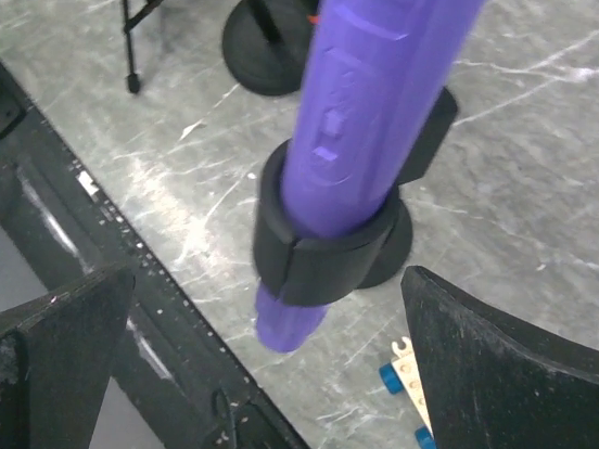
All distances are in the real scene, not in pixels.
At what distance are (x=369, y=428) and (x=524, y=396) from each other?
420 millimetres

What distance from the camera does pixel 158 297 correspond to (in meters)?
0.495

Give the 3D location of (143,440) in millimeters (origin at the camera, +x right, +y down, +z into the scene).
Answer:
(-162, 224, 486)

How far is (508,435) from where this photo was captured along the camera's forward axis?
0.081m

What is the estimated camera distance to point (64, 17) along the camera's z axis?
53.5cm

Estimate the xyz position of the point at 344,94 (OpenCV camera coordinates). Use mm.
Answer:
(11, -31, 113)

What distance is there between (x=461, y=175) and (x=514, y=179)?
0.159ft

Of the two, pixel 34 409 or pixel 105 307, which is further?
pixel 105 307

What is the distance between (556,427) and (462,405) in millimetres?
35

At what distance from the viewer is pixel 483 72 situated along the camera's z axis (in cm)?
46.1

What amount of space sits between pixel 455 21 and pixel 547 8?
17.46 inches

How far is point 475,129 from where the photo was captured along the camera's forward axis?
0.459m

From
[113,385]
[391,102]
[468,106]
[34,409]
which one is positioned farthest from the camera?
[113,385]

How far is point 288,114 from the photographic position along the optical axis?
48.8 cm

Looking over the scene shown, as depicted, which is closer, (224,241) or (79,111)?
(224,241)

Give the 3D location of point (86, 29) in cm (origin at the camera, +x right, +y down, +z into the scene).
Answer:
(-24.7, -22.6, 52.9)

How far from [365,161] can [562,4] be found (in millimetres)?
449

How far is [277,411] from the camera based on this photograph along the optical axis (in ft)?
1.553

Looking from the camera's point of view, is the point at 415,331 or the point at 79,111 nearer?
the point at 415,331

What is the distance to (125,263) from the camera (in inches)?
19.82

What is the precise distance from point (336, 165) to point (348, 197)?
0.012 metres

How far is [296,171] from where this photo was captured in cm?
13.7

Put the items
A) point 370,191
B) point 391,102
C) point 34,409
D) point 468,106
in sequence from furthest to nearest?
1. point 468,106
2. point 370,191
3. point 391,102
4. point 34,409
